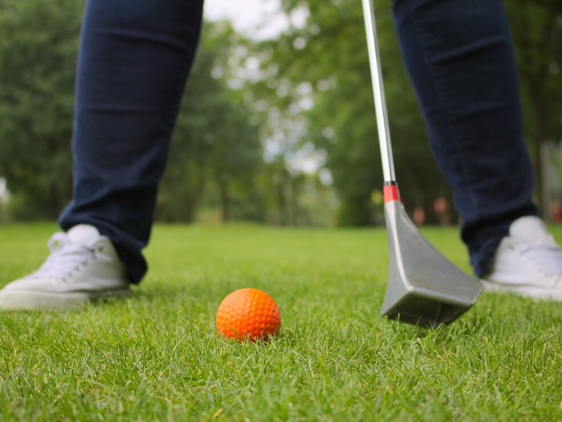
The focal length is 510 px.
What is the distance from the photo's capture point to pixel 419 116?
1800cm

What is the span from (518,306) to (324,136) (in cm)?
2343

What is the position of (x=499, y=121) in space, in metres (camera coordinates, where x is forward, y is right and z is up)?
(1.89, 0.81, 0.33)

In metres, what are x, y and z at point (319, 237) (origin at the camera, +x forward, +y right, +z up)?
(11.17, 0.84, -0.58)

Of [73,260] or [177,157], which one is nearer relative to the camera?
[73,260]

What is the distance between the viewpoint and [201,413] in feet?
2.80

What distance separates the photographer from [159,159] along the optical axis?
6.32 feet

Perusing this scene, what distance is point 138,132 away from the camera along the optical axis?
1.86 m

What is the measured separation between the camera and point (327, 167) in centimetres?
2473

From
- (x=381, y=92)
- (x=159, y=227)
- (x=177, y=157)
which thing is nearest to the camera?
(x=381, y=92)

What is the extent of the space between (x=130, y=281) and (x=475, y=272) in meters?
1.40

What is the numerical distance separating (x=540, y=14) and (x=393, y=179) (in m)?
11.3

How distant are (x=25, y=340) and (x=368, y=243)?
7041mm

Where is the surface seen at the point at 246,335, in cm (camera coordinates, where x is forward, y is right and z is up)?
(128, -9, -31)

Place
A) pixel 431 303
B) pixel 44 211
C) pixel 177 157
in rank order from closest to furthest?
pixel 431 303 < pixel 177 157 < pixel 44 211

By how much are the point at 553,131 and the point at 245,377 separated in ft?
64.7

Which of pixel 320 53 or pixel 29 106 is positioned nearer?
pixel 320 53

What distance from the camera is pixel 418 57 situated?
6.34 feet

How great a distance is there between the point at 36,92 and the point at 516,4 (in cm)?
1743

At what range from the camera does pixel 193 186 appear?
30620mm

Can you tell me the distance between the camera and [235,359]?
110cm

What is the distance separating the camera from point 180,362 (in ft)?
3.59

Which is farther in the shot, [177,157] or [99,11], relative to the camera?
[177,157]
